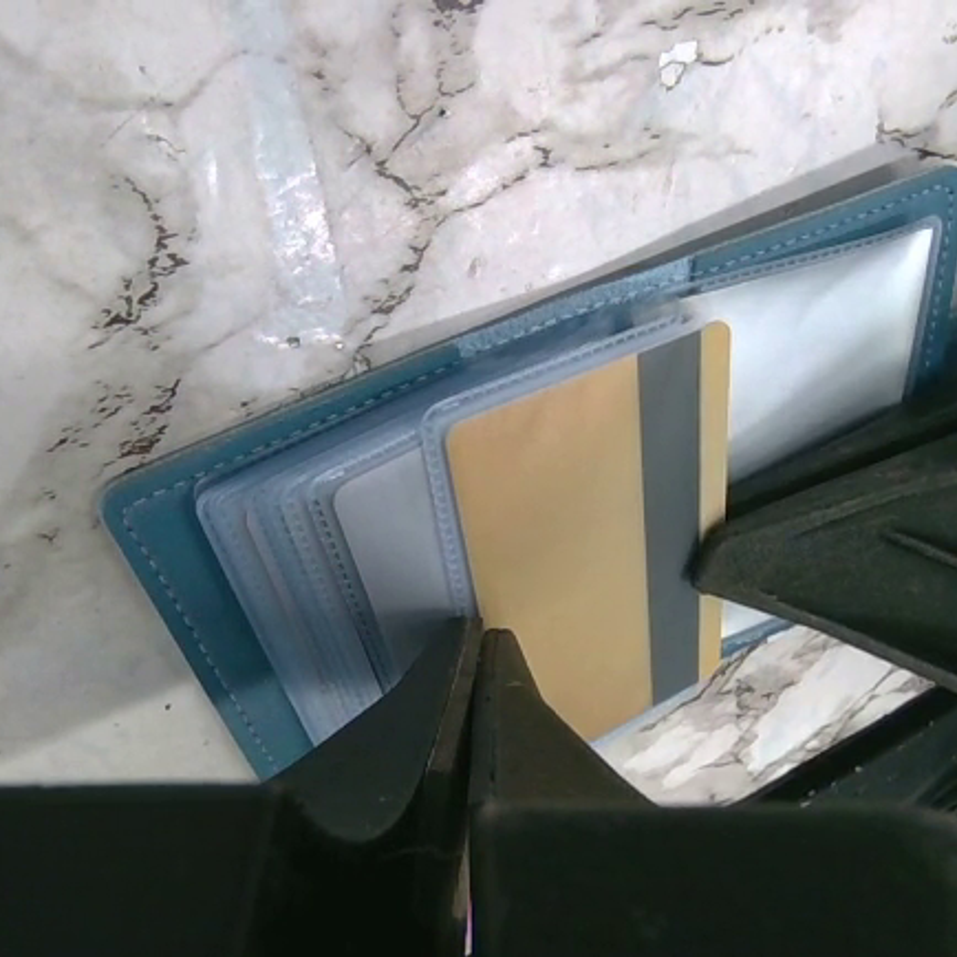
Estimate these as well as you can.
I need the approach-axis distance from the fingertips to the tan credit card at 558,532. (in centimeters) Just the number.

1.6

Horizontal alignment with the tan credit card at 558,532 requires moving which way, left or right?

right

